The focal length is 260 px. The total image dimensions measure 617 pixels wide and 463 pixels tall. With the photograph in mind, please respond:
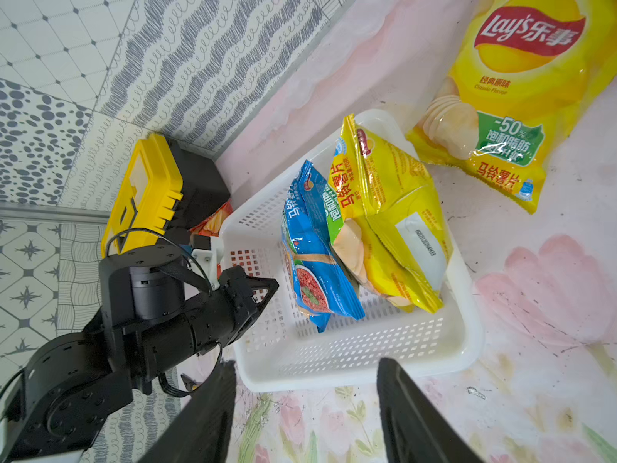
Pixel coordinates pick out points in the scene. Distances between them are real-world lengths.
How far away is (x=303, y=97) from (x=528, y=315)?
18.36 inches

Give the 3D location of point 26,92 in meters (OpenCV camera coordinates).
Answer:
(-0.495, -0.227, 0.439)

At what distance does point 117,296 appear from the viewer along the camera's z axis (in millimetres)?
233

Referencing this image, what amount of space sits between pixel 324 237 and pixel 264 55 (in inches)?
17.00

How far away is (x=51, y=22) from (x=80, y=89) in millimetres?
111

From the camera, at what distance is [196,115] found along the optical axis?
0.59 metres

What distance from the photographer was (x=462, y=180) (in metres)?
0.33

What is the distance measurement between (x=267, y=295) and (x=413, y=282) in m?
0.25

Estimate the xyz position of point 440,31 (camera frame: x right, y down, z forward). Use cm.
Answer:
(18.0, -25.6, 35.4)

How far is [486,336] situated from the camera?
0.996 feet

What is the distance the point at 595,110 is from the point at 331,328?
395 mm

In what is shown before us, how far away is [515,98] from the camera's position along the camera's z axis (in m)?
0.24

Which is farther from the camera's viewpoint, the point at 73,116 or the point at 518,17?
the point at 73,116

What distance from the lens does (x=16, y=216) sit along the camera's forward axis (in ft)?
2.16

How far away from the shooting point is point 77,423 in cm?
21.3

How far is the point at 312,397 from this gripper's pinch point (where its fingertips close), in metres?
0.42

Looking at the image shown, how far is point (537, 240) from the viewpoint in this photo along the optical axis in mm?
281

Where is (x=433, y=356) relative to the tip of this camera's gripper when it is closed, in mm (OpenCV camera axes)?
(118, 60, 151)

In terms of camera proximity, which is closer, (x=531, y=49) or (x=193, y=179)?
(x=531, y=49)

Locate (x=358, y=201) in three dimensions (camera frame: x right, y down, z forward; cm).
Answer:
(4.3, -2.4, 22.6)

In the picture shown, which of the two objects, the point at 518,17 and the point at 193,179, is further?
the point at 193,179

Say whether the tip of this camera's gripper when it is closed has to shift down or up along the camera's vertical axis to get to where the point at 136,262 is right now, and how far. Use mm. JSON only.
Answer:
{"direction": "up", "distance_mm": 22}

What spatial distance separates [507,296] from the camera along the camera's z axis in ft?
0.96

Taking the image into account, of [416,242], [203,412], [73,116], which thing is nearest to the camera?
[203,412]

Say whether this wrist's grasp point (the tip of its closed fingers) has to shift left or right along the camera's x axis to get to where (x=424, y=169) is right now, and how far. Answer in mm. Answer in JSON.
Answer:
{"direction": "right", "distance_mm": 103}

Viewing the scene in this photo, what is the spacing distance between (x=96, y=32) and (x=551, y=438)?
30.17 inches

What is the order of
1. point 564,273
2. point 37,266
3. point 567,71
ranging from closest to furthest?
point 567,71, point 564,273, point 37,266
